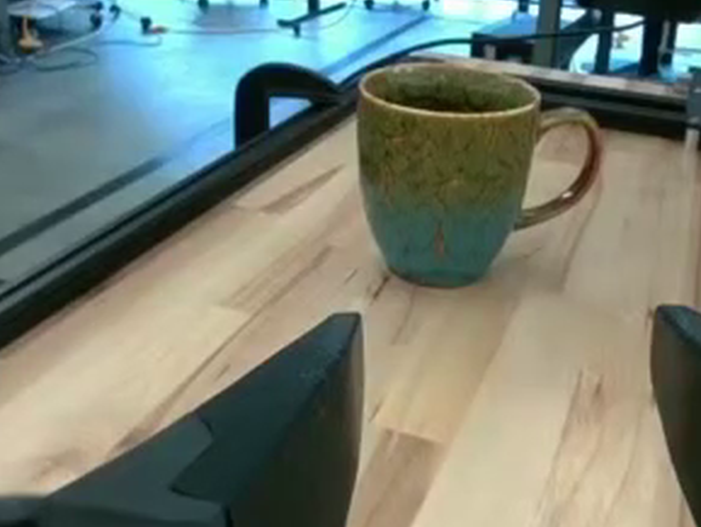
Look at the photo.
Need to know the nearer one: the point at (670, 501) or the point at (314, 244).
point at (670, 501)
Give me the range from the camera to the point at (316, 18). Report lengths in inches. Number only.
180.3
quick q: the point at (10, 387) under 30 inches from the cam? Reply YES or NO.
YES
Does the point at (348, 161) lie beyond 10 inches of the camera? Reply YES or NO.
YES
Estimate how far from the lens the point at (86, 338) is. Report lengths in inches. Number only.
16.7
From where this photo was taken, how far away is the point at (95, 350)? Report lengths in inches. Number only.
16.3
